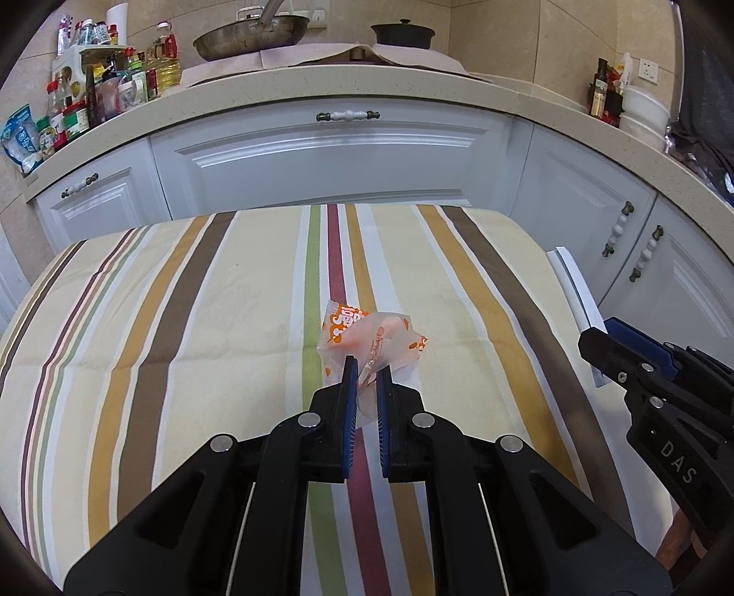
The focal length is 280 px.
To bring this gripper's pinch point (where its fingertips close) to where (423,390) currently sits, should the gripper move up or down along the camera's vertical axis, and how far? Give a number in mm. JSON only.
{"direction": "down", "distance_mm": 20}

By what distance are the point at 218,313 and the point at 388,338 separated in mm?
140

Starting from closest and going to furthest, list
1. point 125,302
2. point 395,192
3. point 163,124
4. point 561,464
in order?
point 561,464
point 125,302
point 163,124
point 395,192

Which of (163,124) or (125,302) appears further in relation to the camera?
(163,124)

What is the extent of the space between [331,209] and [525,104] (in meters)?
0.532

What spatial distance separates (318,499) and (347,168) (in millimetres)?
546

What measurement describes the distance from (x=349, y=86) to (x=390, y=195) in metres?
0.261

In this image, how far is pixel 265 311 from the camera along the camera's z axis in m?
0.200

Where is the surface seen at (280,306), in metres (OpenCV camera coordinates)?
(-0.065, 0.007, 0.204)

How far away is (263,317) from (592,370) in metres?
0.216

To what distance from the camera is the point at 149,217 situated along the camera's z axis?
0.445 metres

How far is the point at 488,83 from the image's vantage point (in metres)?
0.460

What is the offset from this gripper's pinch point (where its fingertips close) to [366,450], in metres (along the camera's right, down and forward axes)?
(-0.001, 0.045, 0.002)

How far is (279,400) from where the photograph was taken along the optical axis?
151mm

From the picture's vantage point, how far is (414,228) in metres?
0.293

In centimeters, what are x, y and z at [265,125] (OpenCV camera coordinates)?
(-18.5, -30.8, 42.0)

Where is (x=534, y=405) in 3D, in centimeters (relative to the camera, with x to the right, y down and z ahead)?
(10.6, 6.9, 14.8)

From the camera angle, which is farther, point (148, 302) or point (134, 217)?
point (134, 217)

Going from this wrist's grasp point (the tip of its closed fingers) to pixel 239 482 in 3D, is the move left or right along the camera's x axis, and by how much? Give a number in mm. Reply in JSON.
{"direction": "left", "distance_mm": 34}

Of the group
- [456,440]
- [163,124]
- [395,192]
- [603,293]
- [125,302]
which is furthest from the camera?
[395,192]

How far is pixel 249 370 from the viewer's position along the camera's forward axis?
0.163 metres

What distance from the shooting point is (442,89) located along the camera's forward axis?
1.422 ft

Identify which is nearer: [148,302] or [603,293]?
[148,302]

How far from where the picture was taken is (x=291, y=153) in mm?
473

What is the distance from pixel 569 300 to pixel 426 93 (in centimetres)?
49.7

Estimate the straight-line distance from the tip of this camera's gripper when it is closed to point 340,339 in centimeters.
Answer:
2.3

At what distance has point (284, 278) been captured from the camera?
0.227m
